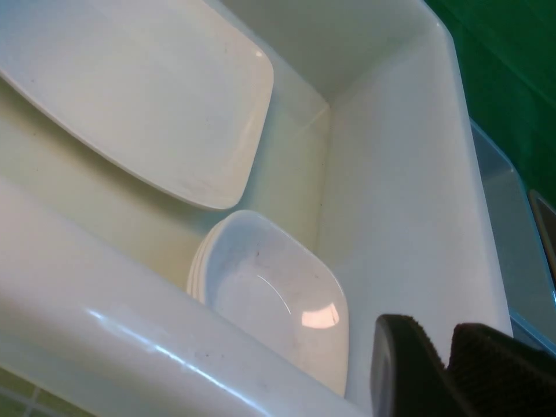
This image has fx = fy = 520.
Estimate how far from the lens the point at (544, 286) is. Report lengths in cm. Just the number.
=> 55.1
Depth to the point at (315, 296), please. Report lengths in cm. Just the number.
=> 34.9
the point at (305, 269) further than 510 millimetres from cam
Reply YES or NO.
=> NO
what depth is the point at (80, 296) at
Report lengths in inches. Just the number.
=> 5.2
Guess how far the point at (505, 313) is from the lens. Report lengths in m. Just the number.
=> 0.294
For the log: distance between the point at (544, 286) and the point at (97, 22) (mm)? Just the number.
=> 488
